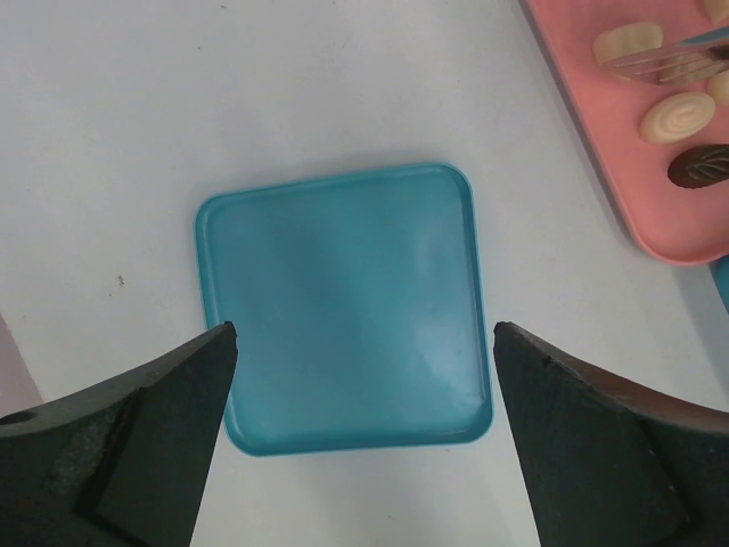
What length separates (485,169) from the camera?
286 mm

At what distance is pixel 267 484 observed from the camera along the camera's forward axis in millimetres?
334

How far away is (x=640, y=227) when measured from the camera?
27.8 centimetres

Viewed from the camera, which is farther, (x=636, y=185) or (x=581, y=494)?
(x=636, y=185)

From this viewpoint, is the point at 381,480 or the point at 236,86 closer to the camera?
the point at 236,86

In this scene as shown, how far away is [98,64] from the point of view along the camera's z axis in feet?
0.99

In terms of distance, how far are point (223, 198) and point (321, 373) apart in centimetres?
13.9

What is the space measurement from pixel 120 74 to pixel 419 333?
271 millimetres

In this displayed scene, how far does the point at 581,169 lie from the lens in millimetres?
280

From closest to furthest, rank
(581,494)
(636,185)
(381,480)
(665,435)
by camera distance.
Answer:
(665,435) < (581,494) < (636,185) < (381,480)

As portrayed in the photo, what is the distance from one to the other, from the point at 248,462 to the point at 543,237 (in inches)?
10.45

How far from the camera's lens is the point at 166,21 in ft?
0.97

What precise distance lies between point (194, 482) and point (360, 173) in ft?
0.72

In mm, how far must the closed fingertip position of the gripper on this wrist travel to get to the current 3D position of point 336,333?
164

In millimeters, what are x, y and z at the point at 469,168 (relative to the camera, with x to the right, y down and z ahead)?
(66, -71, 287)

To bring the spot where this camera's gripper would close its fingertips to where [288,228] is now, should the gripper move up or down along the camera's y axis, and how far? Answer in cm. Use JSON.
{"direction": "up", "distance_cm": 5.1}

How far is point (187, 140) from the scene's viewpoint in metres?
0.30

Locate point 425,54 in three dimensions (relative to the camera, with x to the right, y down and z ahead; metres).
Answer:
(0.036, -0.141, 0.281)

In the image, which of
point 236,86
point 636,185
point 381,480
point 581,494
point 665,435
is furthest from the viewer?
point 381,480

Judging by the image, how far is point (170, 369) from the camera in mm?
103

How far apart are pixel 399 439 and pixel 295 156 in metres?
0.21

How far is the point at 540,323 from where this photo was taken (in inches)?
11.65

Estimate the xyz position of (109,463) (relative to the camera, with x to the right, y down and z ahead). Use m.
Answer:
(-0.045, 0.033, 0.077)

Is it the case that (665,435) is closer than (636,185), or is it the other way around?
(665,435)

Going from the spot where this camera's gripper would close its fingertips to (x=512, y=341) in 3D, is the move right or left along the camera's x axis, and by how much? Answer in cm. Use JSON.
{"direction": "right", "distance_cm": 4.4}

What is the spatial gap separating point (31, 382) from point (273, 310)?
0.20m

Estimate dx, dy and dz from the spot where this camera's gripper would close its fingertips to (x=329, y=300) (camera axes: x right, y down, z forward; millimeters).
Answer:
(-25, -2, 158)
